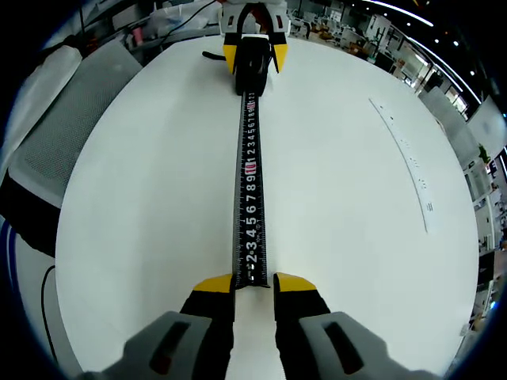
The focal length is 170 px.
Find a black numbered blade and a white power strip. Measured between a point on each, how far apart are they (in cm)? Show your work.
Black numbered blade: at (250, 271), depth ≈ 11.5 cm
White power strip: at (394, 134), depth ≈ 22.4 cm
Difference in the image plane ≈ 32.1 cm
Depth difference = 22.4 - 11.5 = 10.9 cm
Total distance = √(difference in the image plane² + depth difference²) = √(32.1² + 10.9²) = 33.9 cm
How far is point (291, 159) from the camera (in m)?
0.174
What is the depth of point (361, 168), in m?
0.179
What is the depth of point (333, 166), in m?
0.176
